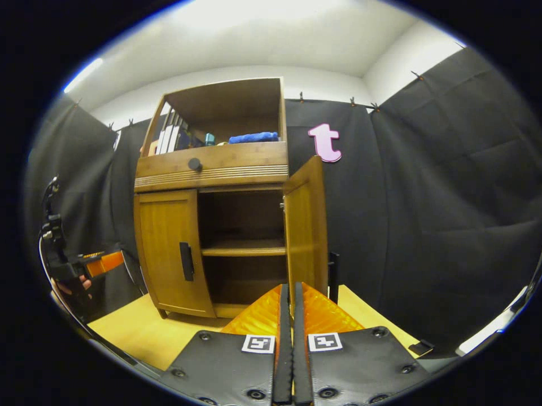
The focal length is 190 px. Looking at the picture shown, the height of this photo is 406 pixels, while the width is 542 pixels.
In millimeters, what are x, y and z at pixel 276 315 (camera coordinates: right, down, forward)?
(1, 72, 84)

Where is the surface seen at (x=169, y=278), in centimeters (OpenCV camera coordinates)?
(-36.1, 28.9, 50.3)

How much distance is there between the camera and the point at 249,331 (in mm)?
69

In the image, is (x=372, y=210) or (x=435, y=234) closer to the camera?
(x=435, y=234)

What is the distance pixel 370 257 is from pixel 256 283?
0.70 meters

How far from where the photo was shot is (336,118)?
1066mm

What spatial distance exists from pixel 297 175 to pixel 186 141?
0.61 meters

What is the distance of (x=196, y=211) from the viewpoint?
53.3 centimetres

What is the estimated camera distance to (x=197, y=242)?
1.723 ft

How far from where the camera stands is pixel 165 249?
514mm

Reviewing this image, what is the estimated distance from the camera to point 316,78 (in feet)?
5.74

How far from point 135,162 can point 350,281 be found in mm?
1637

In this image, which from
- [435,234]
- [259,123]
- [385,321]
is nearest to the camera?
[385,321]

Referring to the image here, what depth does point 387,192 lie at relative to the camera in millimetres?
987

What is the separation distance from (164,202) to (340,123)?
1155 mm

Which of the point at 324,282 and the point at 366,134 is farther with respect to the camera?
the point at 366,134

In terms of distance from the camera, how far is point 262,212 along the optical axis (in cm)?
90.0

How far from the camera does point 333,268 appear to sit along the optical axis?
0.28 m

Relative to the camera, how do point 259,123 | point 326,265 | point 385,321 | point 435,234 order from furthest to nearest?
point 259,123 > point 435,234 > point 385,321 > point 326,265

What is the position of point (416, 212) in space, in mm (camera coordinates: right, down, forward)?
(825, 55, 785)

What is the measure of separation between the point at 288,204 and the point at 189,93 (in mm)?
790

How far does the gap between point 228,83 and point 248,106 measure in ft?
0.71
